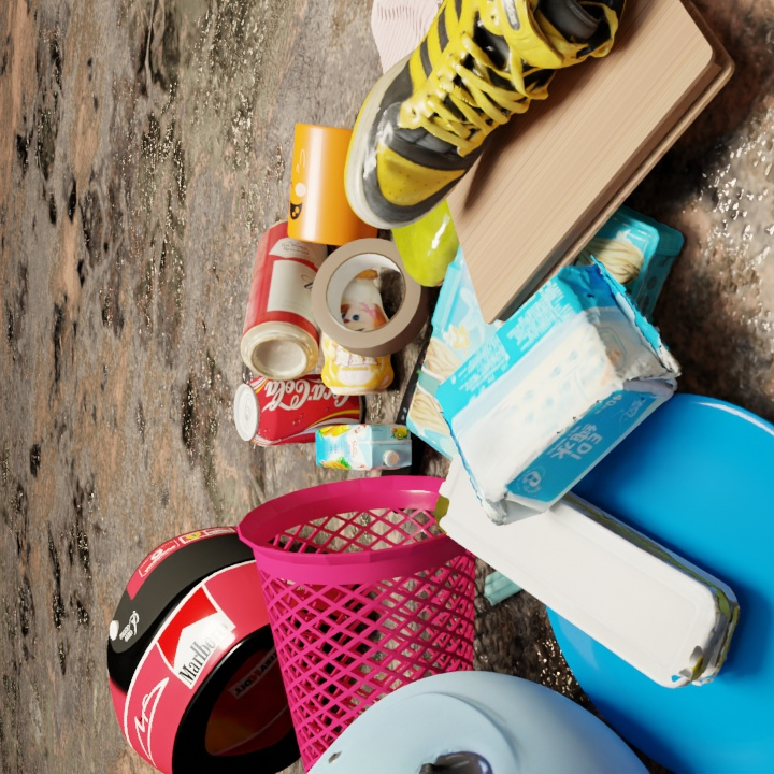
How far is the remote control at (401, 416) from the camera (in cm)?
82.6
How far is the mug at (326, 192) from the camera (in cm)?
87.4
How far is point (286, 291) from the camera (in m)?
0.869
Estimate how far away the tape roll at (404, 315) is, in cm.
80.9
